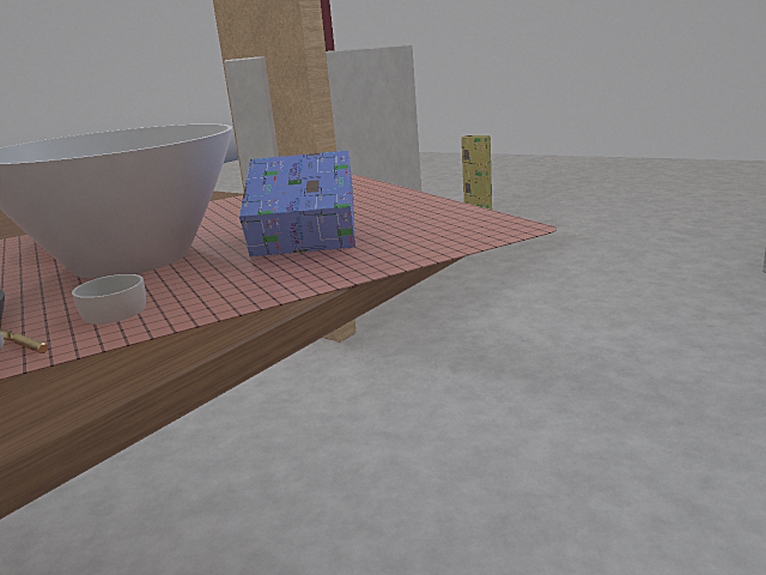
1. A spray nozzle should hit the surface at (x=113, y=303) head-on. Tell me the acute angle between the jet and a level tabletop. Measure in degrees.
3
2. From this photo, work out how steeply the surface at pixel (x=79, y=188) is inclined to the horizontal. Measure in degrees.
64
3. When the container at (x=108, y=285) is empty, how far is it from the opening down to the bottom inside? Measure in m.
0.020
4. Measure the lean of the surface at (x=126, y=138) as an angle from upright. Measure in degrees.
21
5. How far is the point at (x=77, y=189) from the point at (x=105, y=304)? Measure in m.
0.101
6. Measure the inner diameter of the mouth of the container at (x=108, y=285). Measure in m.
0.046
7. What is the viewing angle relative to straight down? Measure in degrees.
70
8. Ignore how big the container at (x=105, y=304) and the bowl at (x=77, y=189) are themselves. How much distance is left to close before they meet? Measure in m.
0.048
